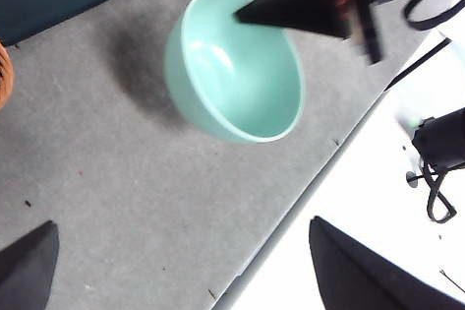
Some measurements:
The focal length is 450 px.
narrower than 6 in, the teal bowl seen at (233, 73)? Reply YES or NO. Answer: YES.
